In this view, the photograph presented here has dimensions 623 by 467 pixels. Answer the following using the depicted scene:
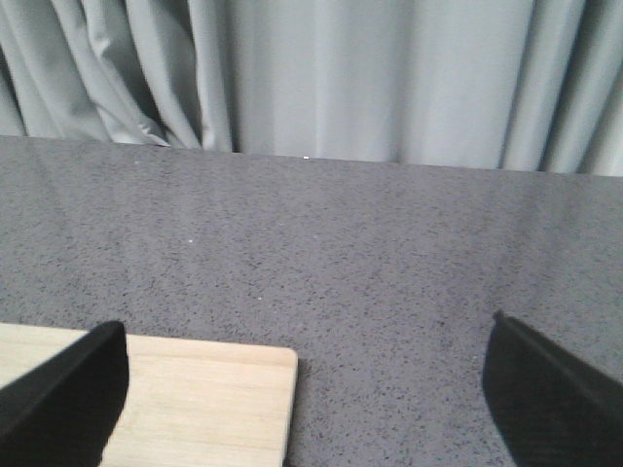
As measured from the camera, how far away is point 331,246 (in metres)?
0.48

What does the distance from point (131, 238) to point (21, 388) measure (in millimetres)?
426

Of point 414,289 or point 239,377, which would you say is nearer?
point 239,377

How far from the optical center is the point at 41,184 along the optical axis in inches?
22.24

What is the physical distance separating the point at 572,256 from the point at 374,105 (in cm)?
27.5

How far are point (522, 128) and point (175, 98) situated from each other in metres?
0.42

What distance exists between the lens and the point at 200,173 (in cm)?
59.1

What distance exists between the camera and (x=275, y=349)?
35.4cm

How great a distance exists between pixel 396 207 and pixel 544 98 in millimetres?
213

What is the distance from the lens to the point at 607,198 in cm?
55.6

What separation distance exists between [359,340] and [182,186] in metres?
0.30

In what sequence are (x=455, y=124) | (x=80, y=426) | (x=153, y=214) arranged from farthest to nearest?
(x=455, y=124) > (x=153, y=214) > (x=80, y=426)

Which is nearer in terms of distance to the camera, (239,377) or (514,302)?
(239,377)

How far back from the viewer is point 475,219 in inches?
20.52

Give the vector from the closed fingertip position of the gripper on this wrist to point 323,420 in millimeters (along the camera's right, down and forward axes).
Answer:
(5, 104, 213)

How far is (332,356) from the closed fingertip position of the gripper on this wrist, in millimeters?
266

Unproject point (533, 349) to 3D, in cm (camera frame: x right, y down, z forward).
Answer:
(4.5, 2.6, 9.8)

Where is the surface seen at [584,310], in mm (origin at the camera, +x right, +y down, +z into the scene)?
(232, 76, 414)

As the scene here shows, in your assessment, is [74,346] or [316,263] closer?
[74,346]

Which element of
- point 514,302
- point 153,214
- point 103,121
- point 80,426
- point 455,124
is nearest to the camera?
point 80,426

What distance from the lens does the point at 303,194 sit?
558 mm

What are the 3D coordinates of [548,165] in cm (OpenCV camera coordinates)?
(29.7, -7.3, 61.1)

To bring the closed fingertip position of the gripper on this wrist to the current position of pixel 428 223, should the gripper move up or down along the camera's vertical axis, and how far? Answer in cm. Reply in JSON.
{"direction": "up", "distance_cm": 3.2}

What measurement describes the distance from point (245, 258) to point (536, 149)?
38.5 cm

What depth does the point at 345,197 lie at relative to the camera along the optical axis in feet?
1.81

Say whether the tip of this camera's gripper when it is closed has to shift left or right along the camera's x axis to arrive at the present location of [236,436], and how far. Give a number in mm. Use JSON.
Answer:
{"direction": "left", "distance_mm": 50}

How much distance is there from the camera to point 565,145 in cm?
58.9
